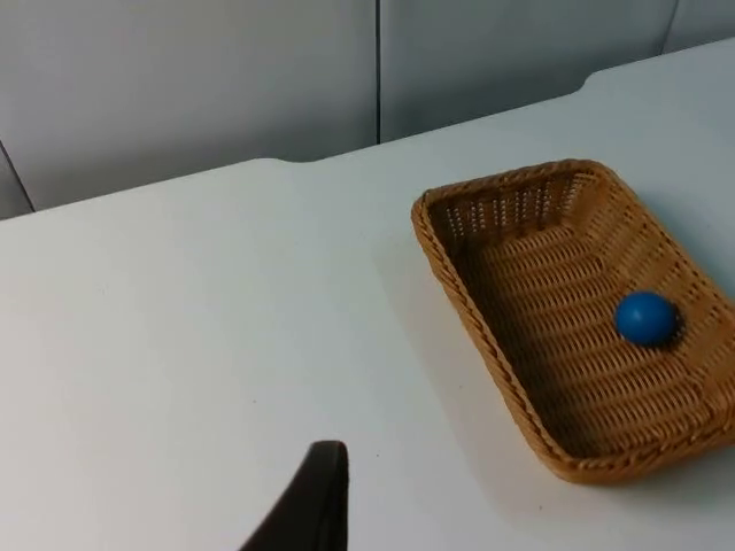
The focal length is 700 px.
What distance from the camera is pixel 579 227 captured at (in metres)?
0.648

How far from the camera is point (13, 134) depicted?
703 mm

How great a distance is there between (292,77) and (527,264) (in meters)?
0.331

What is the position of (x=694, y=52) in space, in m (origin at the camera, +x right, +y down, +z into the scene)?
(0.376, -0.275, 0.829)

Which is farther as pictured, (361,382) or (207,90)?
(207,90)

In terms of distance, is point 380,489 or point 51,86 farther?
point 51,86

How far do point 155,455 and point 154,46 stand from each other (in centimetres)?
39.7

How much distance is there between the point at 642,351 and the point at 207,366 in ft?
1.132

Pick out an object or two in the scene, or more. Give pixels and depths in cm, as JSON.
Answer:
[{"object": "basket", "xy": [507, 181], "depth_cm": 61.4}]

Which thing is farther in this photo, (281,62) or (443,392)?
(281,62)

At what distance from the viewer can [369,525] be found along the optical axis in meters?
0.474

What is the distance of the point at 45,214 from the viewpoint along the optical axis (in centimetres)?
69.8

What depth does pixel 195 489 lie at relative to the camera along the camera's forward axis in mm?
492

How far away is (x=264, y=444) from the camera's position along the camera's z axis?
1.694ft

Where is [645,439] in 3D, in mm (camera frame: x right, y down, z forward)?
(196, 108, 509)

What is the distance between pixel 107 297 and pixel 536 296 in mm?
372

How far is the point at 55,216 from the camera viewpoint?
69.6 cm

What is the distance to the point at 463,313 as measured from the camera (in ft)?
1.723
